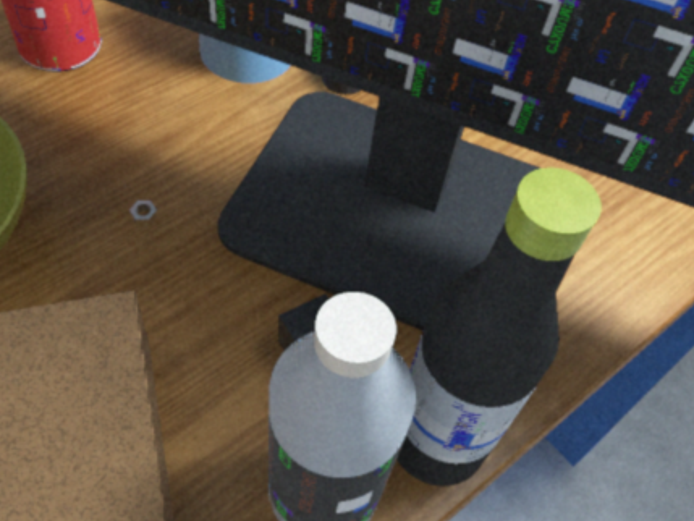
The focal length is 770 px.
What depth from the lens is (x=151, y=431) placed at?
1.275ft

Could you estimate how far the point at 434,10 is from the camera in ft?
1.371

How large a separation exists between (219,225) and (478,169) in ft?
0.650

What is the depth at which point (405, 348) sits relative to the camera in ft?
1.654

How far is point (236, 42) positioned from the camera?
1.618 ft

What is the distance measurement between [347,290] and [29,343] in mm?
202

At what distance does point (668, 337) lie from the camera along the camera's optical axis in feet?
3.334

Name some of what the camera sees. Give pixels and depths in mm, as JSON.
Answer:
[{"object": "monitor", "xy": [489, 42], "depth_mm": 420}, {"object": "bottle", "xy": [337, 419], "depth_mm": 309}, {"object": "box", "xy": [36, 448], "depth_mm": 378}]

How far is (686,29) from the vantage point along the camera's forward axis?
373 mm

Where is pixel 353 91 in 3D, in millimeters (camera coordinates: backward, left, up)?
(-630, -5, 136)

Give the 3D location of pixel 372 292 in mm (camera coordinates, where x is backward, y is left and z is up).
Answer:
(-515, -17, -21)

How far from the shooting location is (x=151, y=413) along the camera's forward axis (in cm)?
39.5

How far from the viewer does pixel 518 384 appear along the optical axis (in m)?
0.342
